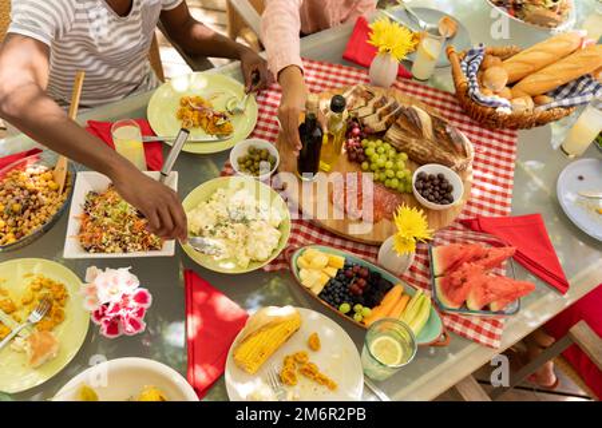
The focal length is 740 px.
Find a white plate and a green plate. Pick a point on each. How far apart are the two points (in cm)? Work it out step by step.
White plate: at (129, 381), depth ≈ 140.0 cm
Green plate: at (434, 318), depth ≈ 152.3 cm
Offset across the image ≈ 60.9 cm
Depth offset = 152.3 - 140.0 = 12.3 cm
Total distance = √(offset across the image² + depth offset²) = √(60.9² + 12.3²) = 62.1 cm
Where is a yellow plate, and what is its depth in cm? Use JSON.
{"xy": [205, 90], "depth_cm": 186.0}
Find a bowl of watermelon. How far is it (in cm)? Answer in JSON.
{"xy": [475, 274], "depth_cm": 153.7}
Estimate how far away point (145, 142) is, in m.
1.740
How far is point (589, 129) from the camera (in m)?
1.822
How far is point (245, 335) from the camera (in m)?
1.480
